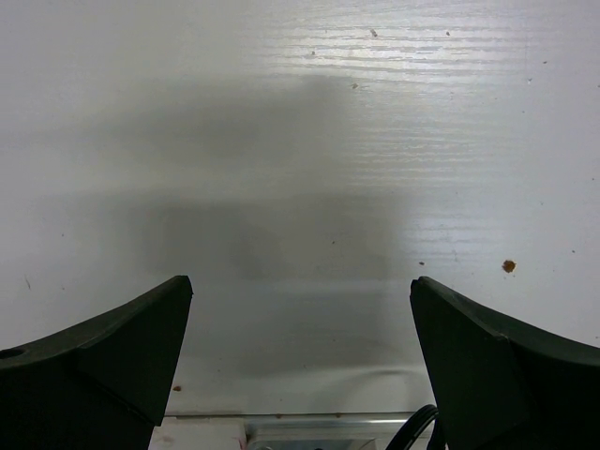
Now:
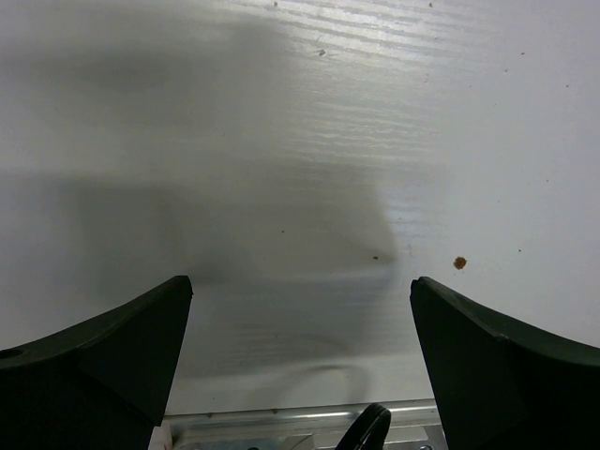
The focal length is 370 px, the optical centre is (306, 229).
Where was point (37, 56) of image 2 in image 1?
[139, 117]
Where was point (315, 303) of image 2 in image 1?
[368, 308]
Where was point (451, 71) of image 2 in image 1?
[475, 87]
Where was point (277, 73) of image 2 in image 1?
[319, 107]
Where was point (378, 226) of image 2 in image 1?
[421, 233]
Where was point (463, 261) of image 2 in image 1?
[512, 264]
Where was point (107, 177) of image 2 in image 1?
[189, 204]
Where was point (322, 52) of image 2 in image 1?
[354, 86]
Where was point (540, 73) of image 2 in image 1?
[567, 78]
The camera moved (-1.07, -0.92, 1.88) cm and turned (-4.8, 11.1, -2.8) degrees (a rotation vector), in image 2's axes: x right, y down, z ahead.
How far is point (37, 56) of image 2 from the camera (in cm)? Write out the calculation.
In image 1: (139, 117)
Lens distortion: small
Corrected for the turn = (139, 117) rotated by (4.8, -11.1, 2.8) degrees = (43, 55)
Disparity in x = 43 - 37 = 6 px, too small to triangulate
Depth by eye ≈ 11.3 cm
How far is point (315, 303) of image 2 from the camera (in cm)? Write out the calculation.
In image 1: (368, 308)
Lens distortion: small
Corrected for the turn = (368, 308) rotated by (4.8, -11.1, 2.8) degrees = (292, 276)
Disparity in y = 276 - 303 = -27 px
Pixels from centre = 276 - 229 = 47 px
Depth = (focal length × move down - pixels from centre × move ahead) / disparity = (370 × (-0.92) - 47 × 1.88) / (-27) = (-340.4 - 88.36) / (-27) = -428.76 / (-27) = 15.9 cm
